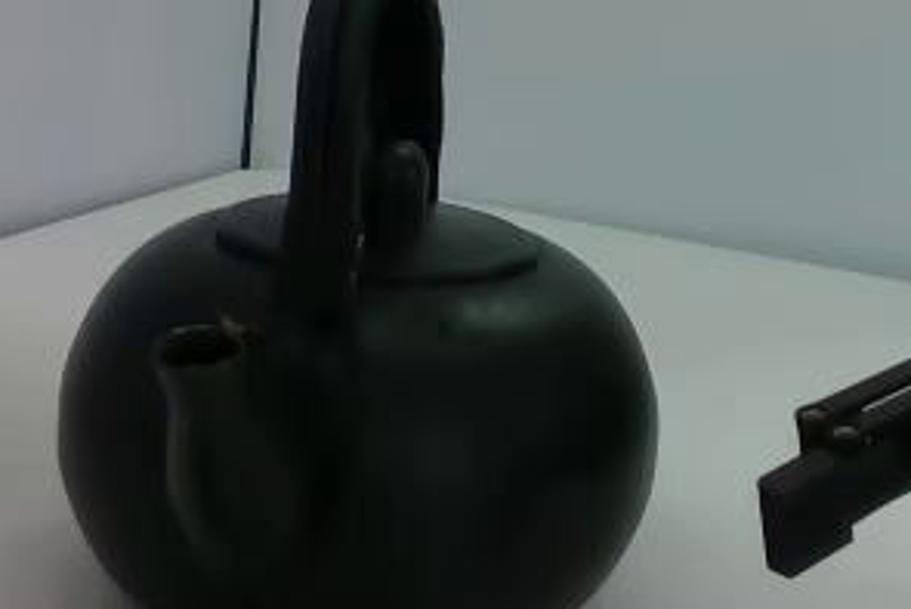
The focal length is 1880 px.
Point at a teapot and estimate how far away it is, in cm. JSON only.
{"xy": [359, 418], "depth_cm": 37.0}
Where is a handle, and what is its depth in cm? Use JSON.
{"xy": [375, 47], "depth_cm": 39.8}
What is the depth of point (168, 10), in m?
0.832
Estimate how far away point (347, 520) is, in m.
0.370
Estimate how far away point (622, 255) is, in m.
0.808
